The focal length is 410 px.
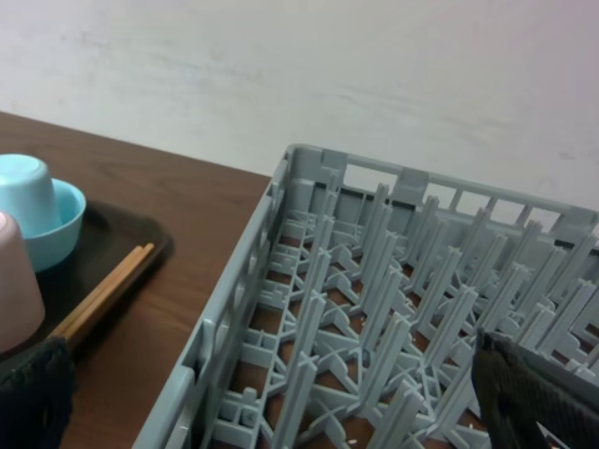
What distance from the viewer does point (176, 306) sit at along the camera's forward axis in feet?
1.126

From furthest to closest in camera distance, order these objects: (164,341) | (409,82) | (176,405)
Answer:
(409,82) → (164,341) → (176,405)

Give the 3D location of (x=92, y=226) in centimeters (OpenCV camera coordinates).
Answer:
(-22.0, 0.2, 41.2)

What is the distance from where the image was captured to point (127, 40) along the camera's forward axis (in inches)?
22.27

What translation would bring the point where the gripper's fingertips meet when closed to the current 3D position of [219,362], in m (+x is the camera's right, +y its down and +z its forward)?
(-0.037, 0.044, 0.132)

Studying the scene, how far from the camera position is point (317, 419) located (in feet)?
0.834

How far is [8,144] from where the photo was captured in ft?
1.780

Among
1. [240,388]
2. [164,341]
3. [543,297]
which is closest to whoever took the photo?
[240,388]

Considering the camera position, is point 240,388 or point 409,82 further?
point 409,82

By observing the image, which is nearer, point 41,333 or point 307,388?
point 307,388

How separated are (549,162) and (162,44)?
1.810ft

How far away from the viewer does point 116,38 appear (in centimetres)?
56.6

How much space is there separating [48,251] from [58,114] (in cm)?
41.9

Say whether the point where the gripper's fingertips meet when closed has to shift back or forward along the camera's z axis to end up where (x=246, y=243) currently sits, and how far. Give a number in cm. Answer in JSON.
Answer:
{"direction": "forward", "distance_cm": 17.3}

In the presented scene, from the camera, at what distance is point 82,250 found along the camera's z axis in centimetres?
37.6

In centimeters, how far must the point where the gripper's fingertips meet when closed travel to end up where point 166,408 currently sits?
8.5

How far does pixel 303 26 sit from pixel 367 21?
0.264 feet

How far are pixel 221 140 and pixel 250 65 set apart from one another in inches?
4.69

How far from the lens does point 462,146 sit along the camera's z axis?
0.564m

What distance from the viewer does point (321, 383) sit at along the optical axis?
294 mm

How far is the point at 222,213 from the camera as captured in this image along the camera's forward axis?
1.639ft

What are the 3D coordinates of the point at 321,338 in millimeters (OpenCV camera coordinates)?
(16, 90, 321)

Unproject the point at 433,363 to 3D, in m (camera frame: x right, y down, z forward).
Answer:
(0.105, 0.110, 0.329)

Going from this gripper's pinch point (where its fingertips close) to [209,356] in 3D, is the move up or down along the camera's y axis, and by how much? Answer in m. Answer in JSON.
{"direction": "down", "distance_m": 0.032}

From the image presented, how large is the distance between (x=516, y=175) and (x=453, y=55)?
0.601 feet

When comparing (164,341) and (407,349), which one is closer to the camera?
(164,341)

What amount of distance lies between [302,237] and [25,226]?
267mm
